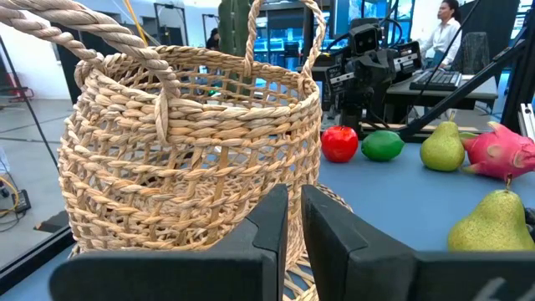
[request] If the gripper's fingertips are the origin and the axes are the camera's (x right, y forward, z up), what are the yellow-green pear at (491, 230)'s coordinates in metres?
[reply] (0.217, 0.165, -0.060)
